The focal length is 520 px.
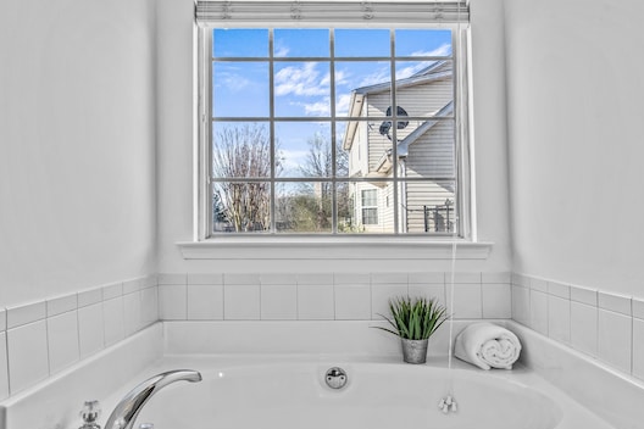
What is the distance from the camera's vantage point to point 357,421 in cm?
181

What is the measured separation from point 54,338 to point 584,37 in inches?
66.1

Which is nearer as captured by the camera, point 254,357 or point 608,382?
point 608,382

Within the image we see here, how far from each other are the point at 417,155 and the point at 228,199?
843mm

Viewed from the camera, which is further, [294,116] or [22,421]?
[294,116]

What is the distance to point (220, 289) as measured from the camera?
2.08 metres

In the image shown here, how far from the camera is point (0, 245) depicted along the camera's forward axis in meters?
1.15

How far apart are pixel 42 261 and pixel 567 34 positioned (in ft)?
5.36

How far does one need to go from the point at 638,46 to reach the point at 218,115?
1583mm

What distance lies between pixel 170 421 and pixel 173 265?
0.67m

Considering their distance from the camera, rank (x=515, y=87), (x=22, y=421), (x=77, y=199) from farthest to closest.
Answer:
(x=515, y=87), (x=77, y=199), (x=22, y=421)

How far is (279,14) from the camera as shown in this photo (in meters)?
2.18

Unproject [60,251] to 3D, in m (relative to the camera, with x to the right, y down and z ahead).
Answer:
(-0.70, 0.10, 1.39)

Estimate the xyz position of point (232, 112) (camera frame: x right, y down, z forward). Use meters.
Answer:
(-0.39, -0.44, 2.27)

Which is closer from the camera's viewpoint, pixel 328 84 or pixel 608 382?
pixel 608 382

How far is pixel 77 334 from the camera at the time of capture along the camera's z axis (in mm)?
1451

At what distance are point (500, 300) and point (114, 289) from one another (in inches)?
57.0

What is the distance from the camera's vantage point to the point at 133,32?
1930 mm

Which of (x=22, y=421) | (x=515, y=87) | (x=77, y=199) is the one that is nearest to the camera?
(x=22, y=421)

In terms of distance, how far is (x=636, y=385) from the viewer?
119 centimetres

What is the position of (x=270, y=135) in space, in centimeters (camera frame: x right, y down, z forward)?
(-23, -34, 227)

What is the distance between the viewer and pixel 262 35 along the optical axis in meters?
2.29

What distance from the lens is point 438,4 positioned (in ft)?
7.17
